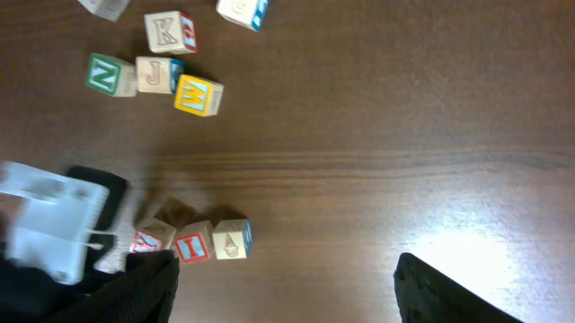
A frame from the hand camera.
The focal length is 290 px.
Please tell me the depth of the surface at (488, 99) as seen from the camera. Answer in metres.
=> 0.262 m.
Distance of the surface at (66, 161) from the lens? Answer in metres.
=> 0.314 m.
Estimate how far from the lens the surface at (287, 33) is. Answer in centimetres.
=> 26.6 cm.
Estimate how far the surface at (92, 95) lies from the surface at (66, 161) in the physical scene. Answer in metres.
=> 0.080 m.
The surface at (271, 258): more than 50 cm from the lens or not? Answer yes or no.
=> No.
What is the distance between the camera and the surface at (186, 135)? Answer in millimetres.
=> 295 mm.
